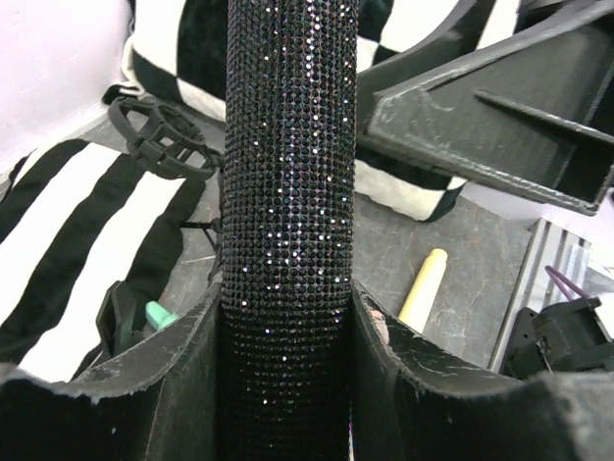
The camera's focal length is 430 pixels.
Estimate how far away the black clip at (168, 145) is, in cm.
33.8
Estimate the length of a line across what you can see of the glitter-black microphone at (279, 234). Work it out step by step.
True size ≈ 3.6 cm
Edges: (222, 234), (352, 236)
Size in pixels = √((352 − 222)² + (236 − 234)²) = 130 px
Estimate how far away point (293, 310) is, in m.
0.110
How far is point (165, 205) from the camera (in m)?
0.590
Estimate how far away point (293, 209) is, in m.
0.111
